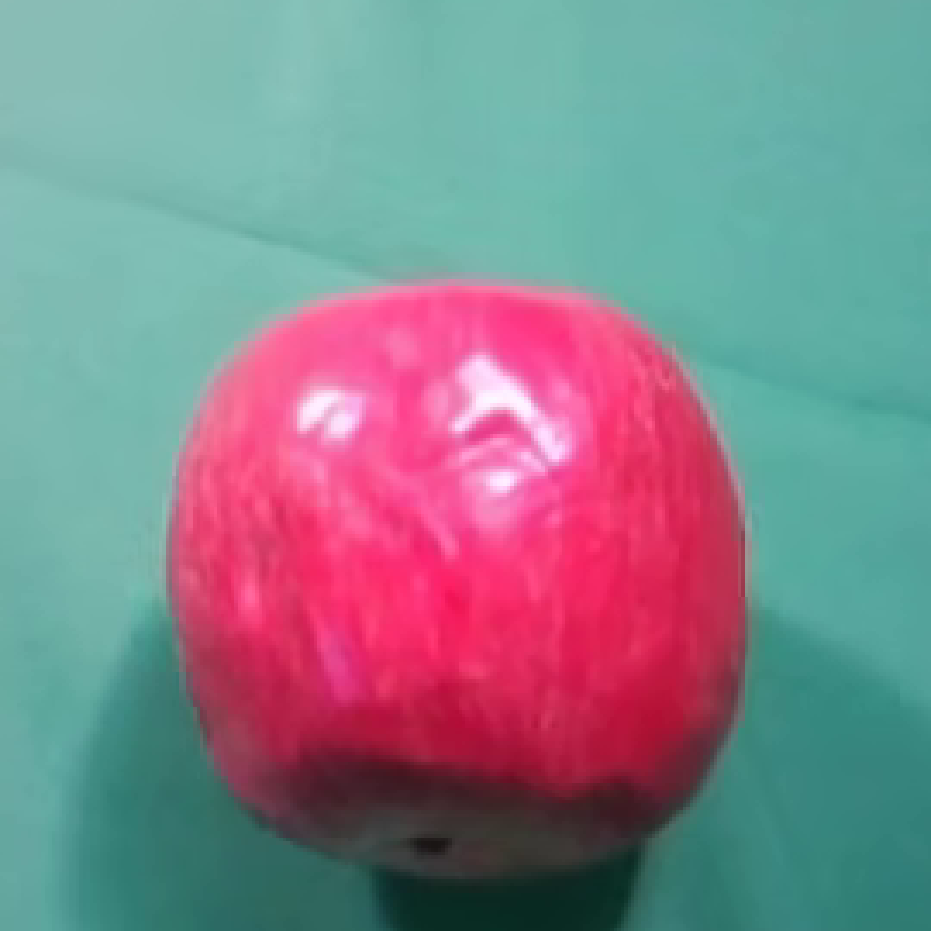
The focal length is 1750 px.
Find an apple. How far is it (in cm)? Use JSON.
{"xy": [456, 563], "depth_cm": 19.7}
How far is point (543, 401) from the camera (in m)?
0.20
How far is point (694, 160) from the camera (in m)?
0.29
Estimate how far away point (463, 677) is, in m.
0.20
